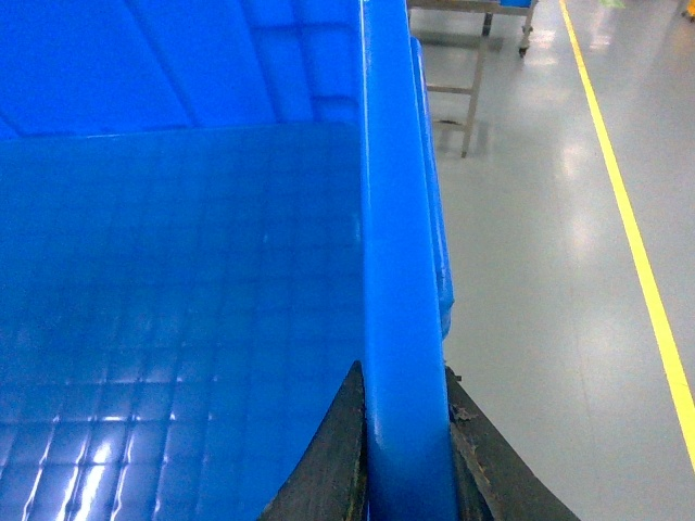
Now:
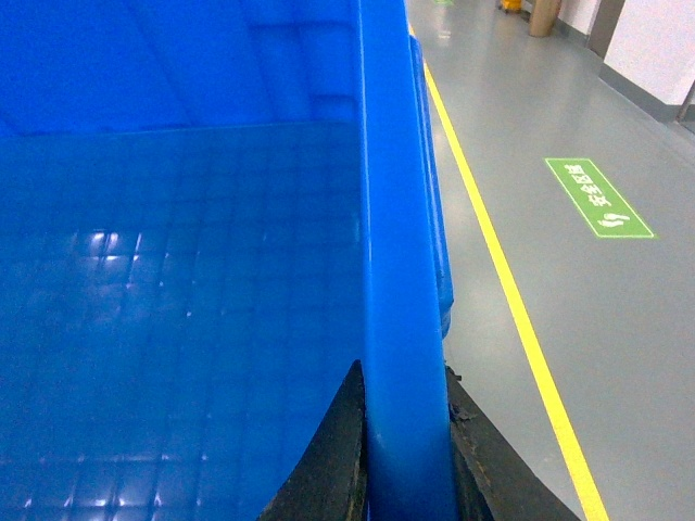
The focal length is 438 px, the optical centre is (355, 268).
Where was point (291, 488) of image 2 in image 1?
on the gripper
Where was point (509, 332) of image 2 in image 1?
[660, 385]
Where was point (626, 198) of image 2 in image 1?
out of view
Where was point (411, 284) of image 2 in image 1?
moved
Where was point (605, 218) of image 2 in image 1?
out of view
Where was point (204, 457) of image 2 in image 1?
moved
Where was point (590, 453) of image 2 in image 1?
out of view
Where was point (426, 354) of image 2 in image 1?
on the gripper
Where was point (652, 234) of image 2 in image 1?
out of view
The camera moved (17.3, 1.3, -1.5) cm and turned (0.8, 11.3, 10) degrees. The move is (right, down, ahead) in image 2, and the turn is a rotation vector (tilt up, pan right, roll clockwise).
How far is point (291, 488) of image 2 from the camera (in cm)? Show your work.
Same point in image 1: it moves with the camera, so can't triangulate
Estimated depth ≈ 6.6 cm
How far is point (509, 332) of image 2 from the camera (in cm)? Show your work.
Same point in image 1: (660, 385)
Lens distortion: small
With the camera's turn undone = (660, 385) rotated by (-0.8, -11.3, -10) degrees = (561, 336)
Shift in x = 561 - 509 = 52 px
Pixels from centre = 561 - 355 = 206 px
Depth = (focal length · move right - pixels from centre · move ahead) / shift = (438 · 17.3 - 206 · (-1.5)) / 52 = (7577.4 - (-309)) / 52 = 7886.4 / 52 = 151.7 cm
